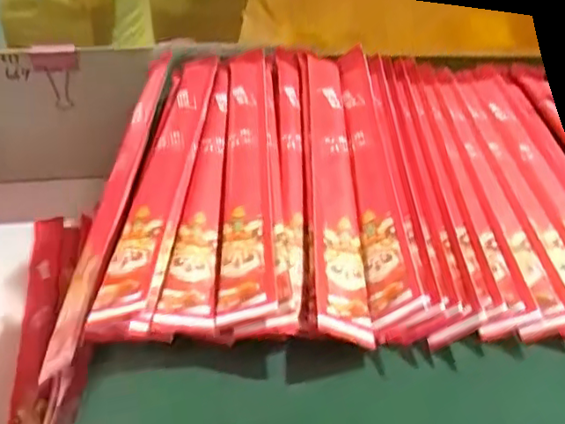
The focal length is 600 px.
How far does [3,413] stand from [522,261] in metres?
0.449

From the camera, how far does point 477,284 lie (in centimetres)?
30.6

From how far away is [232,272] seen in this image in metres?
0.299

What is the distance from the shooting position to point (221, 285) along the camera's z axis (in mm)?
292

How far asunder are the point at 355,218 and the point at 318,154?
0.061m

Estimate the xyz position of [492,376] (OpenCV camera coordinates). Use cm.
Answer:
(9.7, 7.6, 27.9)

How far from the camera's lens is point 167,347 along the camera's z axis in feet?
0.916

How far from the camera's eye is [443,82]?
505 millimetres

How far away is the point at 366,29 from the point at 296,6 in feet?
0.339

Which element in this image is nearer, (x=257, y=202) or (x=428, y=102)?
(x=257, y=202)

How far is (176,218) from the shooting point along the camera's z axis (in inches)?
13.09

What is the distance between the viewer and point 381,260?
1.016 feet

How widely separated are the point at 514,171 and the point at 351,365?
0.189 m

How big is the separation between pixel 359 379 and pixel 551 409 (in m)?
0.090

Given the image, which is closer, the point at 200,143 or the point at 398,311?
the point at 398,311

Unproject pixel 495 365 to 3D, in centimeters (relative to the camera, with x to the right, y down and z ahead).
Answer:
(9.9, 7.2, 28.2)

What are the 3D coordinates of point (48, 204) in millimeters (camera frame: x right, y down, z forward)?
(-267, -9, 691)

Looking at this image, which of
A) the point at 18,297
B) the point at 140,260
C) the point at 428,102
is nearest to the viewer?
the point at 140,260

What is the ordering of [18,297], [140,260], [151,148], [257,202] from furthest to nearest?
[18,297], [151,148], [257,202], [140,260]

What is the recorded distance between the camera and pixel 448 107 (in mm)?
454

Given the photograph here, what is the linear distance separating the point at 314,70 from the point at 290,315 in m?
0.238

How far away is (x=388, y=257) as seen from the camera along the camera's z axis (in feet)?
1.013

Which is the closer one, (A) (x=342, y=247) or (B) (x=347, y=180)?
(A) (x=342, y=247)
